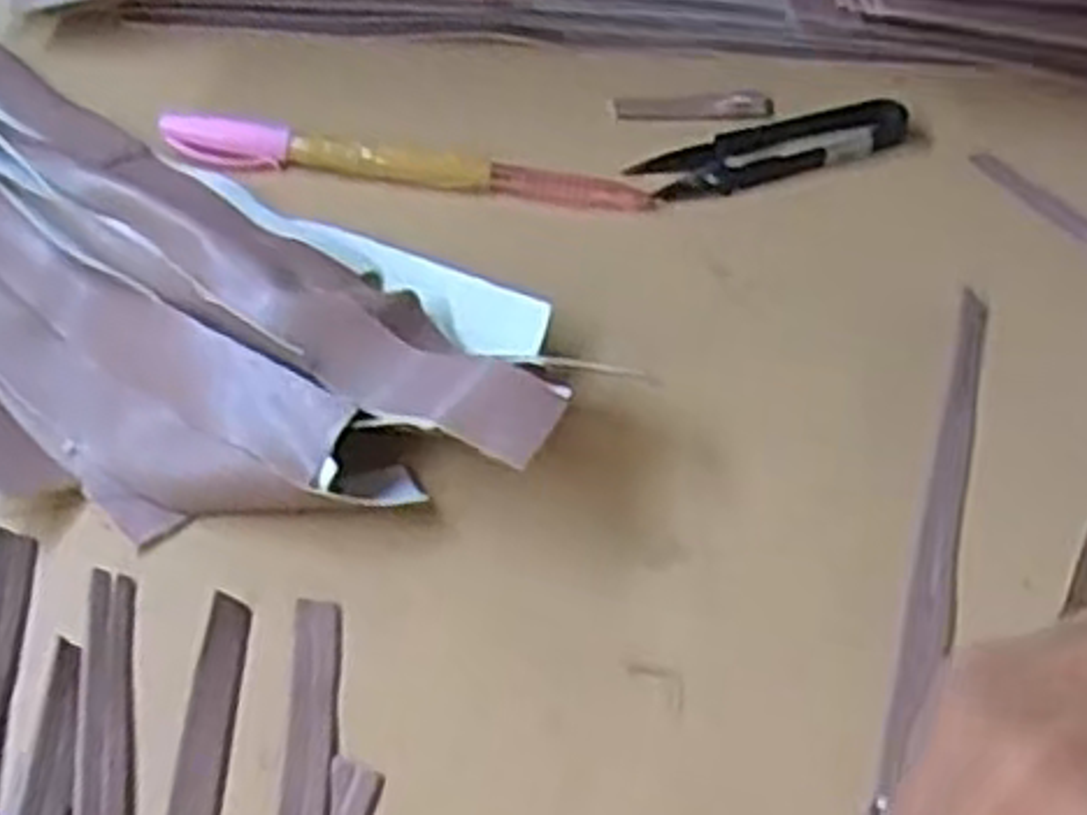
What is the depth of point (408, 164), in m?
0.454
